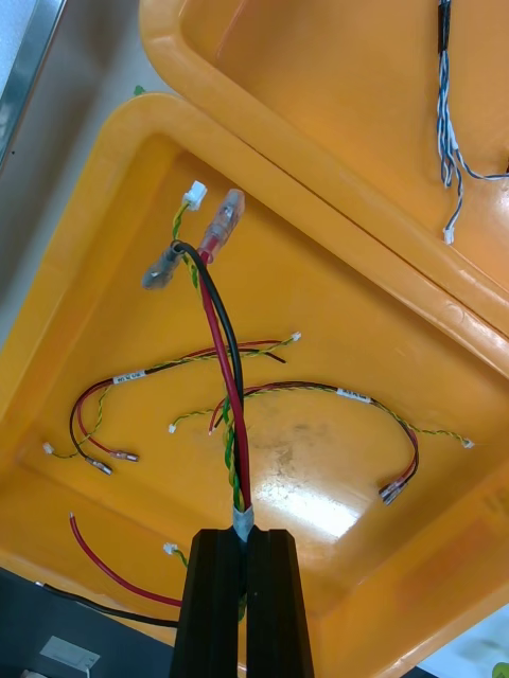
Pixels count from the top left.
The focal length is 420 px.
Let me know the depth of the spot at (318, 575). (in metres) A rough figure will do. 0.35 m
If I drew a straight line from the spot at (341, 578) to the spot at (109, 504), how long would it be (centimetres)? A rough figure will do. 20 cm
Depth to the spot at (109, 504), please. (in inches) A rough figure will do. 13 in
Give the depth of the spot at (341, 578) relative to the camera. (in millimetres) 353 mm
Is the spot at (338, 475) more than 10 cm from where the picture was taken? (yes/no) Yes
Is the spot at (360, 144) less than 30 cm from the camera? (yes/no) Yes
